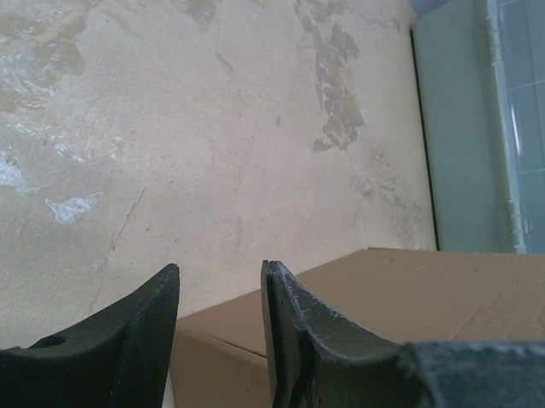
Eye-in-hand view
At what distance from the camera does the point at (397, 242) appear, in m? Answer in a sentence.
The depth of the point at (397, 242) is 0.484 m.
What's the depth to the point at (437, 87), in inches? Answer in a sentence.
Relative to the camera, the point at (437, 87) sits at a depth of 21.9 in.
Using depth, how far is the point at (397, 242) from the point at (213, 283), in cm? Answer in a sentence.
From the point at (397, 242) to the point at (213, 283) it is 30.6 cm.
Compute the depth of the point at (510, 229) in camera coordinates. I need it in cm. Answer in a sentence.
The point at (510, 229) is at a depth of 50.1 cm.
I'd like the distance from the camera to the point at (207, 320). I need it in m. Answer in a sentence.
Looking through the camera, the point at (207, 320) is about 0.229 m away.
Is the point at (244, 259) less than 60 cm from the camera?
yes
